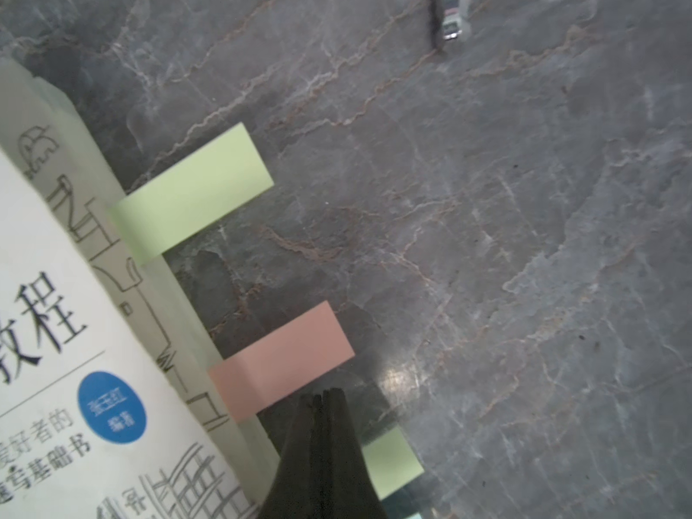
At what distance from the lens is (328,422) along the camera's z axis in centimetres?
7.9

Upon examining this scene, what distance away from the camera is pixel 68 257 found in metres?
0.075

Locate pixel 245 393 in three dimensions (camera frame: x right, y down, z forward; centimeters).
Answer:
(-3.4, 4.2, 9.5)

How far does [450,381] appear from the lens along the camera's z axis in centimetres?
11.9

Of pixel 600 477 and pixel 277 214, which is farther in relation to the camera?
pixel 600 477

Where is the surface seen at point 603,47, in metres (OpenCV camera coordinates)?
(0.096, -0.074, 0.116)

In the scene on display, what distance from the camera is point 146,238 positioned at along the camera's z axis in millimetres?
89

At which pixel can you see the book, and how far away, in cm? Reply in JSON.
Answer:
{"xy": [1, 291], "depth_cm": 7.4}

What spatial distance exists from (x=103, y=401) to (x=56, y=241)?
0.045 meters

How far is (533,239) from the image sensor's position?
0.119 meters

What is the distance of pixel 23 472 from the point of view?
82mm

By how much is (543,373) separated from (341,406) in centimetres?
8.7

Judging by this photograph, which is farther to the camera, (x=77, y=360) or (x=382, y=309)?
(x=382, y=309)

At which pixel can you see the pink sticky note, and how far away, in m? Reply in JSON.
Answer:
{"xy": [280, 359], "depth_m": 0.096}

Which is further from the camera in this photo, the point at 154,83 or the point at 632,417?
the point at 632,417

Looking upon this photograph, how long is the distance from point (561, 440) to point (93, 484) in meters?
0.168

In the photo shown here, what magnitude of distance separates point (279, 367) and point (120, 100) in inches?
4.20

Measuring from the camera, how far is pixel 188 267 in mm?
105

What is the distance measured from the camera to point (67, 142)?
83 millimetres
